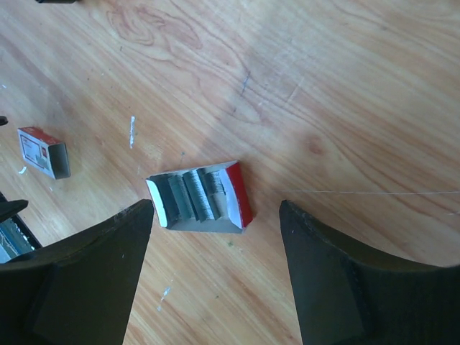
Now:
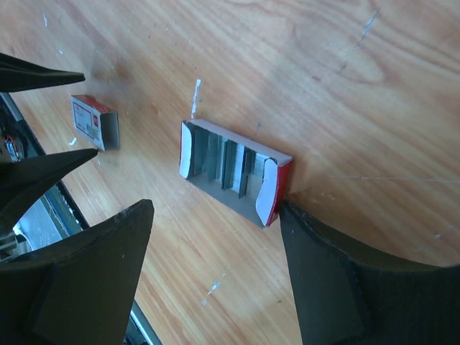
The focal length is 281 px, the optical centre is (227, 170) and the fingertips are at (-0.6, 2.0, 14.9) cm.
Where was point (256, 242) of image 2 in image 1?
[193, 249]
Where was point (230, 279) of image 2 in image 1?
[177, 284]
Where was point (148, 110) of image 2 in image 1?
[93, 141]
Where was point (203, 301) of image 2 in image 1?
[158, 307]
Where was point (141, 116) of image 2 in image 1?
[87, 146]
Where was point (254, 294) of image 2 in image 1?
[197, 293]
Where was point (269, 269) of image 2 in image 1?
[206, 270]
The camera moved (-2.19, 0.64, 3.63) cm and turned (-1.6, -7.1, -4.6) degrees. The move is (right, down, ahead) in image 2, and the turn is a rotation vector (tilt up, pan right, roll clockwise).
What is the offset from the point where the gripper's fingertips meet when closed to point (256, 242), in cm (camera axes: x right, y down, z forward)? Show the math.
Match in image 1: (193, 249)
Lens distortion: small
Corrected for the turn = (193, 249) rotated by (1.6, 7.1, 4.6) degrees = (222, 238)
Parallax in x = 222 - 256 = -34 px
Pixels from centre = 222 - 227 = -5 px
Depth = (focal length · move right - pixels from centre · move ahead) / parallax = (281 · (-2.19) - (-5) · 3.63) / (-34) = (-615.39 - (-18.15)) / (-34) = -597.24 / (-34) = 17.6 cm
Right of the camera = (x - centre x) · depth / focal length = (256 - 227) · 17.6 / 281 = 1.8 cm
Down from the camera = (y - centre y) · depth / focal length = (242 - 170) · 17.6 / 281 = 4.5 cm
From the fingertips = (right, down, depth) - fingertips = (1.8, 4.5, 17.6) - (-0.6, 2.0, 14.9) = (2.4, 2.5, 2.7) cm
Between the fingers? no
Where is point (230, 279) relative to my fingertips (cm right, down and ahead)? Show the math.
Match in image 1: (177, 284)
Lens distortion: small
Corrected for the turn = (177, 284) rotated by (1.6, 7.1, 4.6) degrees = (204, 270)
Parallax in x = 204 - 230 = -26 px
Pixels from centre = 204 - 227 = -23 px
Depth = (focal length · move right - pixels from centre · move ahead) / parallax = (281 · (-2.19) - (-23) · 3.63) / (-26) = (-615.39 - (-83.49)) / (-26) = -531.9 / (-26) = 20.5 cm
Right of the camera = (x - centre x) · depth / focal length = (230 - 227) · 20.5 / 281 = 0.2 cm
Down from the camera = (y - centre y) · depth / focal length = (279 - 170) · 20.5 / 281 = 8.0 cm
From the fingertips = (right, down, depth) - fingertips = (0.2, 8.0, 20.5) - (-0.6, 2.0, 14.9) = (0.8, 6.0, 5.6) cm
Between the fingers? no
